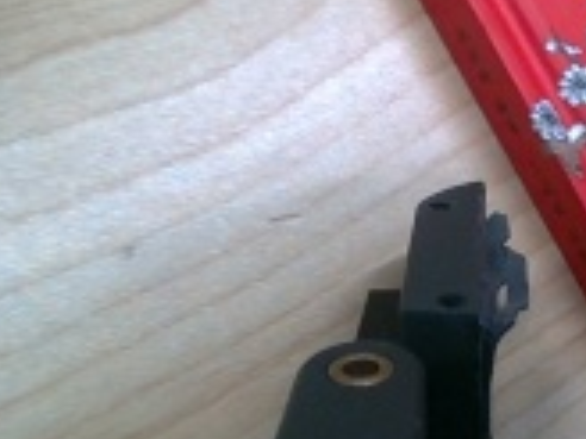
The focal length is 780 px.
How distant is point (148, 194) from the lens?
4.23 inches

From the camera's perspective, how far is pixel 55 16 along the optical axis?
0.364 ft

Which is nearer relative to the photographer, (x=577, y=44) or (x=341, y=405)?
(x=341, y=405)

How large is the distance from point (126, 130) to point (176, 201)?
11mm

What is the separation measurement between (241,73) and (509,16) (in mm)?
41

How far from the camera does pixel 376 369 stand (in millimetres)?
72

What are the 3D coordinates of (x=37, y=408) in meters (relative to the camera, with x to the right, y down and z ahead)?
(-0.029, 0.022, 0.099)

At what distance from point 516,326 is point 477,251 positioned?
0.121 ft

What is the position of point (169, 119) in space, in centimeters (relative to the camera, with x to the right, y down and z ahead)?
(-1.6, -1.3, 11.1)

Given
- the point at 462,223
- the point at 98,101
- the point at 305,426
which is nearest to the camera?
the point at 305,426

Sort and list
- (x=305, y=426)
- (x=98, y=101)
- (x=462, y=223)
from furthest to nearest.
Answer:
(x=98, y=101)
(x=462, y=223)
(x=305, y=426)

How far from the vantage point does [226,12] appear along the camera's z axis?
4.57 inches

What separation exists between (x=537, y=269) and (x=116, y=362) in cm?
6.1

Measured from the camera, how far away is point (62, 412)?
99 millimetres

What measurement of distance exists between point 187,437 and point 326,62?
56 mm

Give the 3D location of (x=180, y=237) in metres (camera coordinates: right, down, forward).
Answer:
(-0.014, 0.002, 0.107)

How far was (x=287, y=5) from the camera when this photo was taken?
11.9 cm

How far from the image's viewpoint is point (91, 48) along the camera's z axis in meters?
0.111

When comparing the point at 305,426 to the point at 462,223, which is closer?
the point at 305,426

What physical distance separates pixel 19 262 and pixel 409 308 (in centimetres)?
5.2

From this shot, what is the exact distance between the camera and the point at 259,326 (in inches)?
4.17

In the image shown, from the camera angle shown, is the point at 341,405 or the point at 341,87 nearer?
the point at 341,405

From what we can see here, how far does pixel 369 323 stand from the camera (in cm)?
9.1
